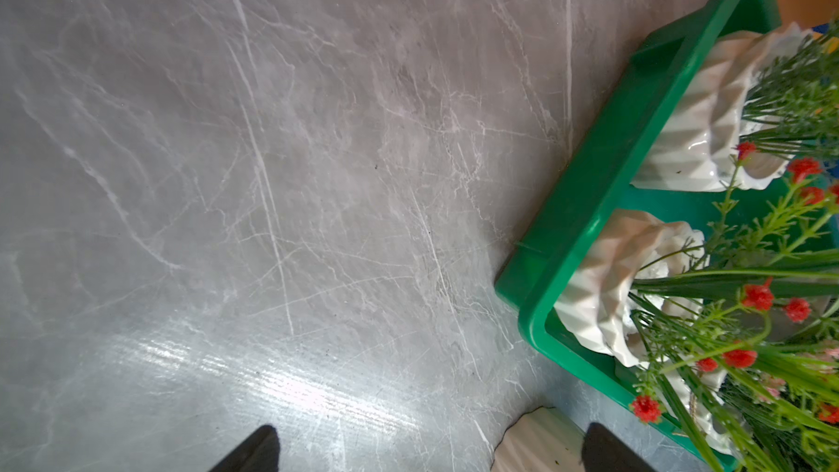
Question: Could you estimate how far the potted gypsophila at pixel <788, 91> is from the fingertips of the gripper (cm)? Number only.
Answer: 22.2

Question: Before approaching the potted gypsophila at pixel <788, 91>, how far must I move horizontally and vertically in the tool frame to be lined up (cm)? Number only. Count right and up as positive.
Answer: (17.2, 9.0)

